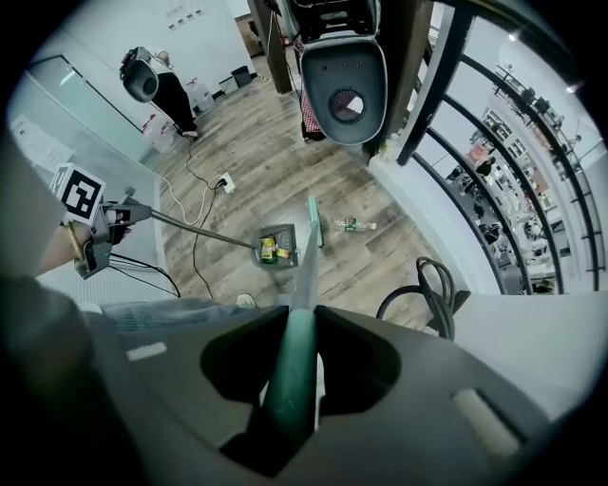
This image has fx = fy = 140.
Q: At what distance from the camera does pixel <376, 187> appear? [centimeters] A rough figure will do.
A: Looks like 81 cm.
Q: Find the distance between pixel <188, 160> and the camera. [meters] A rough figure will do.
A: 1.21 m from the camera.
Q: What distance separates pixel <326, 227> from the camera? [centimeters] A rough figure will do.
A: 80 cm or so.
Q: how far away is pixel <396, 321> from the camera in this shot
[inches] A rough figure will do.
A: Estimated at 25 in.
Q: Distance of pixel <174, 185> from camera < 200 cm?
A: Yes
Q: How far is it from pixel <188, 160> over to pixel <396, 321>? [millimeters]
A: 2271 mm
